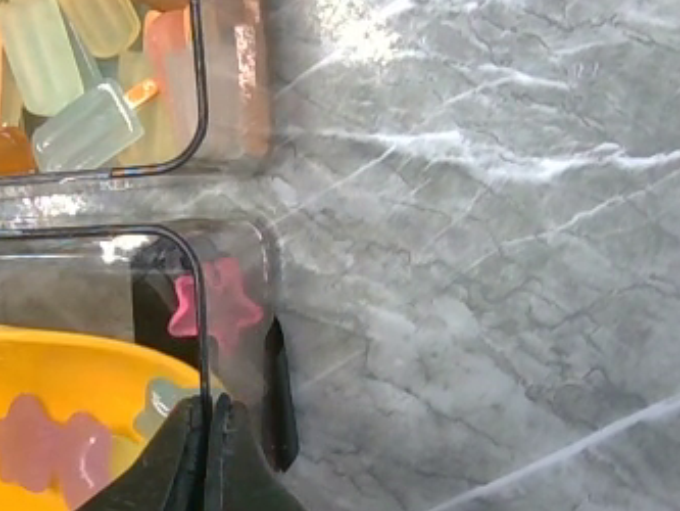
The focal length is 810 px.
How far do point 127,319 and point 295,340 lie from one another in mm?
43

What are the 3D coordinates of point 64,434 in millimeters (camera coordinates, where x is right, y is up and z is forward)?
(-60, -39, 168)

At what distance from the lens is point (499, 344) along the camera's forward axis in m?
0.19

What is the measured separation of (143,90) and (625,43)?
0.10 meters

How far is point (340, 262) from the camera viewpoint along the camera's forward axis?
19.2 centimetres

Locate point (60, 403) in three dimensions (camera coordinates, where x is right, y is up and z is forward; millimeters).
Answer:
(-62, -33, 170)

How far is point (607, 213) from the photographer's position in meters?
0.18

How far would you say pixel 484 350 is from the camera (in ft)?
0.62

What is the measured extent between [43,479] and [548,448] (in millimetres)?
115

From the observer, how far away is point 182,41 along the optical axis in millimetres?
174

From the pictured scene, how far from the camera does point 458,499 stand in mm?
194

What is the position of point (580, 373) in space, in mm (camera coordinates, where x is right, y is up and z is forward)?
(54, -27, 187)

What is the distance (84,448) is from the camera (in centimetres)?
16.7

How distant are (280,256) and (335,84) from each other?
0.04 meters

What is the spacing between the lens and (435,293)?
190 millimetres

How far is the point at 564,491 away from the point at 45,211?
0.14 m

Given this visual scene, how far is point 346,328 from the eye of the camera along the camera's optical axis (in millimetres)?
194

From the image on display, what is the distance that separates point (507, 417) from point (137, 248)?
0.10m
